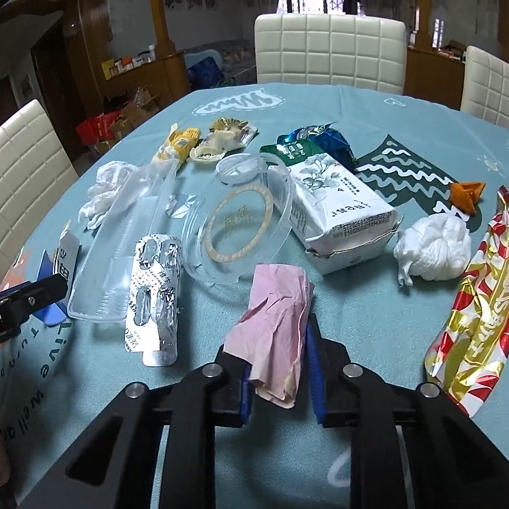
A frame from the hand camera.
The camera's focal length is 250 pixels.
How broad is the pink paper at (268, 336) (centimeters)? Number only. 3.0
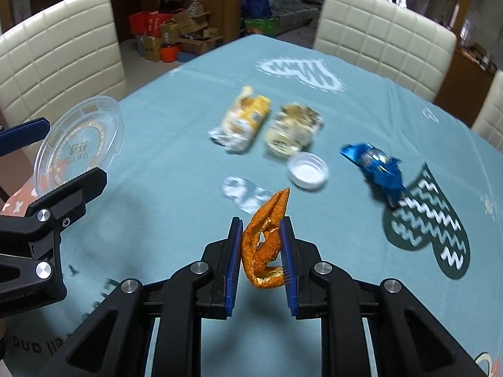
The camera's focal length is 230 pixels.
How broad is the white plastic lid at (307, 170) (centimeters)? Number only. 4.3
